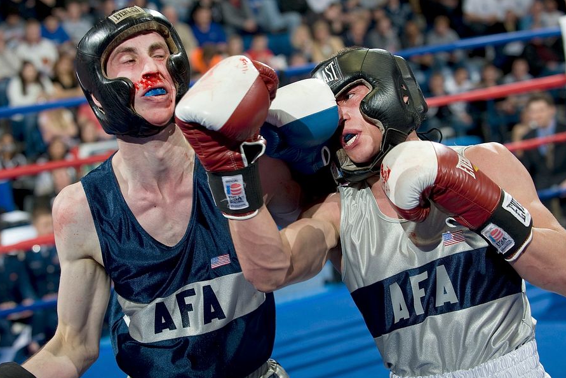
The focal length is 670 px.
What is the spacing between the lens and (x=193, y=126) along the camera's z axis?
146cm

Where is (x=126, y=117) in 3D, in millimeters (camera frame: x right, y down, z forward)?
(-405, -185, 1748)

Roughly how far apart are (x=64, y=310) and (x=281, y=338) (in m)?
1.73

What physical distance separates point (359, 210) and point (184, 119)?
25.5 inches

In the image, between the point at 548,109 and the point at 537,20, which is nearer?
the point at 548,109

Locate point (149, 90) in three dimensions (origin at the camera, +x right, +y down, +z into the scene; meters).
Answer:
(-0.35, -0.26, 1.77)

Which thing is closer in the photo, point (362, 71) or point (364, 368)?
point (362, 71)

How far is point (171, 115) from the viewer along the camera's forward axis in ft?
5.91

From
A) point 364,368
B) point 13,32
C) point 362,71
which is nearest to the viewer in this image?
point 362,71

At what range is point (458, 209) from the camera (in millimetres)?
1588

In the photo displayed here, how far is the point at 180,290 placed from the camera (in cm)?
181

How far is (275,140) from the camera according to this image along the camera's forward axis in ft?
5.72

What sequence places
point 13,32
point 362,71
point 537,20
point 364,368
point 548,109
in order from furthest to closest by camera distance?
point 537,20 > point 13,32 > point 548,109 > point 364,368 > point 362,71

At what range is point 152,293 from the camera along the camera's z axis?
5.96 ft

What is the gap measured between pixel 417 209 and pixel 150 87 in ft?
2.47

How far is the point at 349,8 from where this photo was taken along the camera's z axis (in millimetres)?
9437

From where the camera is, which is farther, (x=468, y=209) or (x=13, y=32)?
(x=13, y=32)

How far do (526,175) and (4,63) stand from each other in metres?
6.22

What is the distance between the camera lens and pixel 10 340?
3939mm

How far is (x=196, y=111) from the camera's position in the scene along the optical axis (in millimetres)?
1414

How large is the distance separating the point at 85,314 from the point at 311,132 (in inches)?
32.6

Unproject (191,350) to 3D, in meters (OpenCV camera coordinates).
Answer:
(-0.25, 0.43, 1.81)

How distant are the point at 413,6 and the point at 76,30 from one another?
5.05 m
